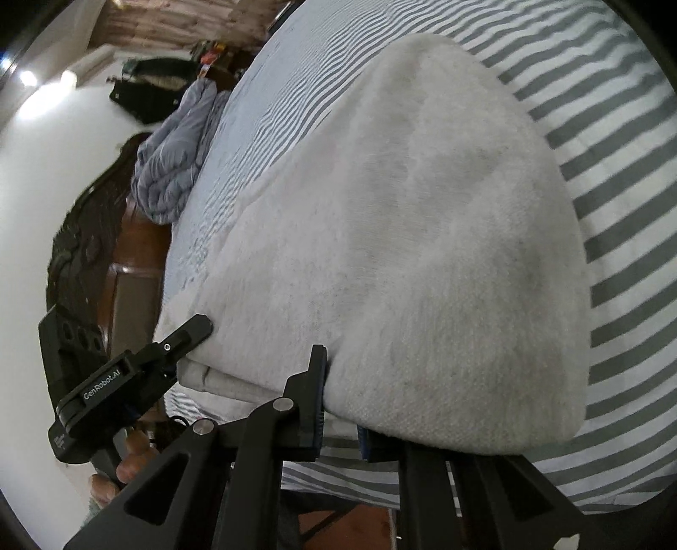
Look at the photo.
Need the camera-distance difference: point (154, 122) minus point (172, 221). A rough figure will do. 38 cm
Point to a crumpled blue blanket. (173, 156)
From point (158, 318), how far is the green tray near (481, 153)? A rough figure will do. no green tray in this image
